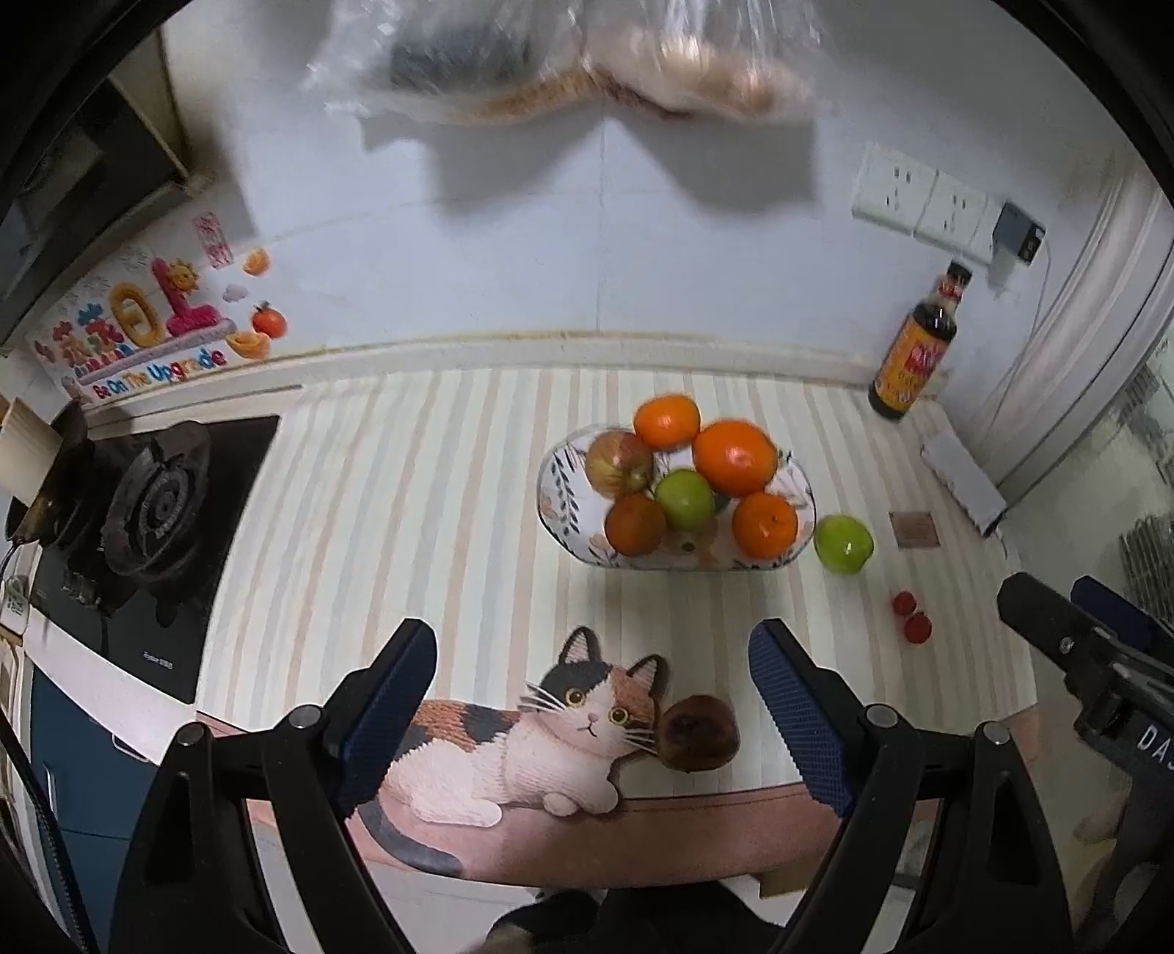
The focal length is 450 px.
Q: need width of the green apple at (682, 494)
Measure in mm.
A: 45 mm
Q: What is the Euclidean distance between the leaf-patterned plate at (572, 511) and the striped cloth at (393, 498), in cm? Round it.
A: Approximately 19 cm.
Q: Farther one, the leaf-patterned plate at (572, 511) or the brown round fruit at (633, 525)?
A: It would be the leaf-patterned plate.
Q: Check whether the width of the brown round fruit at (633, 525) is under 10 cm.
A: Yep.
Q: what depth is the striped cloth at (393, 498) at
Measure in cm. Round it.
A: About 44 cm from the camera.
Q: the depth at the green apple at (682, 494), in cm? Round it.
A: I'd estimate 38 cm.
